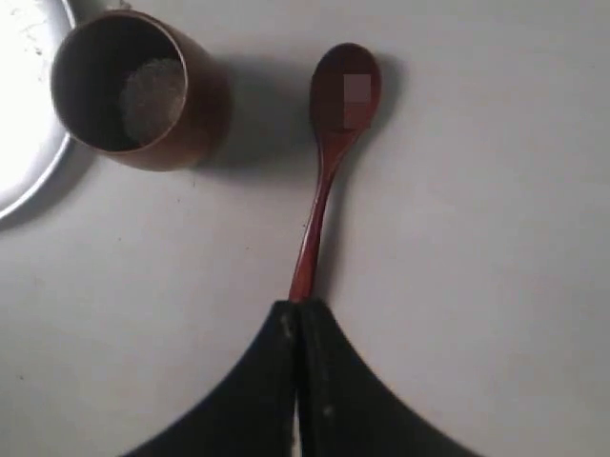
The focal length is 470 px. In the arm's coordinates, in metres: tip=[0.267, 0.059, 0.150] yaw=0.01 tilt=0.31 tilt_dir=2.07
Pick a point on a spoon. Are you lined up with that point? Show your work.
Spoon: pixel (346, 81)
Spot straight below the gripper: (338, 240)
Gap right in the picture ≈ 0.003 m
Gap up in the picture ≈ 0.093 m
Picture right, in the arm's axes = (cos(yaw), sin(yaw)) = (cos(0.01), sin(0.01)) = (1.000, 0.010)
Picture up, in the arm's axes = (-sin(yaw), cos(yaw)) = (-0.010, 1.000)
Move = gap right × picture right + gap up × picture up = 0.003 × (1.000, 0.010) + 0.093 × (-0.010, 1.000) = (0.002, 0.093) m
Goal = tip + move = (0.267, 0.059) + (0.002, 0.093) = (0.269, 0.152) m
Distance to move = √(0.002² + 0.093²) = 0.093 m
Lined up (within 0.02 m)? 0.093 ≥ 0.02, so no
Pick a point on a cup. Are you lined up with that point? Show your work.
Cup: pixel (107, 49)
Spot straight below the gripper: (338, 240)
Gap right in the picture ≈ -0.115 m
Gap up in the picture ≈ 0.100 m
Picture right, in the arm's axes = (cos(yaw), sin(yaw)) = (cos(0.01), sin(0.01)) = (1.000, 0.010)
Picture up, in the arm's axes = (-sin(yaw), cos(yaw)) = (-0.010, 1.000)
Move = gap right × picture right + gap up × picture up = -0.115 × (1.000, 0.010) + 0.100 × (-0.010, 1.000) = (-0.116, 0.099) m
Goal = tip + move = (0.267, 0.059) + (-0.116, 0.099) = (0.151, 0.158) m
Distance to move = √((-0.116)² + 0.099²) = 0.153 m
Lined up (within 0.02 m)? 0.153 ≥ 0.02, so no
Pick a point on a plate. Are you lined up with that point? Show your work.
Plate: pixel (34, 26)
Spot straight below the gripper: (338, 240)
Gap right in the picture ≈ -0.195 m
Gap up in the picture ≈ 0.129 m
Picture right, in the arm's axes = (cos(yaw), sin(yaw)) = (cos(0.01), sin(0.01)) = (1.000, 0.010)
Picture up, in the arm's axes = (-sin(yaw), cos(yaw)) = (-0.010, 1.000)
Move = gap right × picture right + gap up × picture up = -0.195 × (1.000, 0.010) + 0.129 × (-0.010, 1.000) = (-0.196, 0.127) m
Goal = tip + move = (0.267, 0.059) + (-0.196, 0.127) = (0.071, 0.186) m
Distance to move = √((-0.196)² + 0.127²) = 0.234 m
Lined up (within 0.02 m)? 0.234 ≥ 0.02, so no
